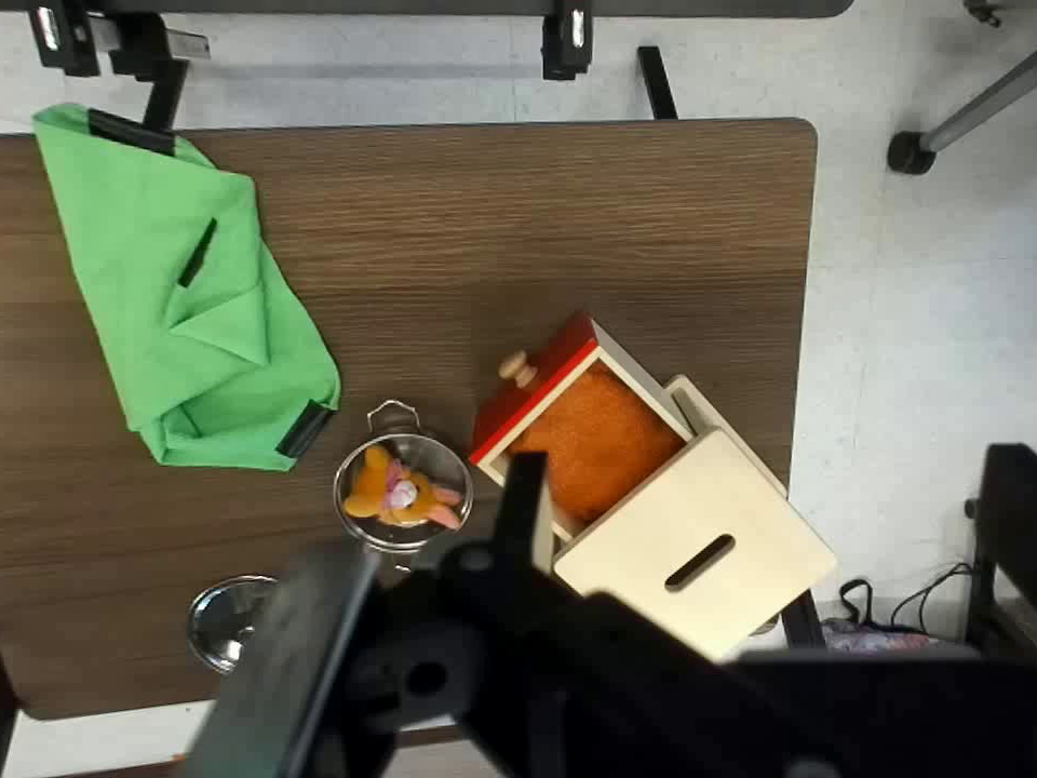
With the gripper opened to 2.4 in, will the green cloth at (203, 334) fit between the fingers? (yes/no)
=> no
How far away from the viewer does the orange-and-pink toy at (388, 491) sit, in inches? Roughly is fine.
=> 22 in
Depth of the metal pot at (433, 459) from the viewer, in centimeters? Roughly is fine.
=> 59 cm
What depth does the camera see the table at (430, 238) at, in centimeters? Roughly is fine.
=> 54 cm
